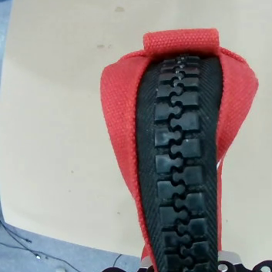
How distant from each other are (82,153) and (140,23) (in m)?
0.207

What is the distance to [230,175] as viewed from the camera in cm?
38.0

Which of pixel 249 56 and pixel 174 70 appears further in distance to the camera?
pixel 249 56

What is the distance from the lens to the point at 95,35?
0.380 m

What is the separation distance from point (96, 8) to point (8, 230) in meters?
1.564

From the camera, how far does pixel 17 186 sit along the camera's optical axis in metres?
0.451

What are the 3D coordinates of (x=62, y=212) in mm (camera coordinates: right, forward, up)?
(-124, 441, -124)

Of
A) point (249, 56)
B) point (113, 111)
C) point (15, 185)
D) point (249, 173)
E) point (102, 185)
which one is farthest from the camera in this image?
point (15, 185)

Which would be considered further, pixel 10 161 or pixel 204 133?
pixel 10 161

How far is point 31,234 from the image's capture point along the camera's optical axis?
1.502 meters

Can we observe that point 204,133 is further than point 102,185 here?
No

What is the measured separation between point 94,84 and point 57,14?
0.410 feet

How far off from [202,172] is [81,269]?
164.0 cm

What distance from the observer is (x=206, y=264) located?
0.081 metres

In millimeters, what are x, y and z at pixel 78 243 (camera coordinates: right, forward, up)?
(-102, 448, -183)

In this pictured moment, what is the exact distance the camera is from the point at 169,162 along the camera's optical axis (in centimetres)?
8.0

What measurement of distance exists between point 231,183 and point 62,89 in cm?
28.3

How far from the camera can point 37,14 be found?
0.390 meters

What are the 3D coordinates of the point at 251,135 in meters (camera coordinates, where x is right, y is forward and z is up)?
(0.161, 0.365, 0.002)

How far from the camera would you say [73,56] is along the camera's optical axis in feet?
1.283

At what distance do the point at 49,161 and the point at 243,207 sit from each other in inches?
12.16

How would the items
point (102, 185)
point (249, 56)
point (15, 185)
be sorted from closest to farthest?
1. point (249, 56)
2. point (102, 185)
3. point (15, 185)

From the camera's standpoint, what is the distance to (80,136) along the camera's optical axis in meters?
0.411
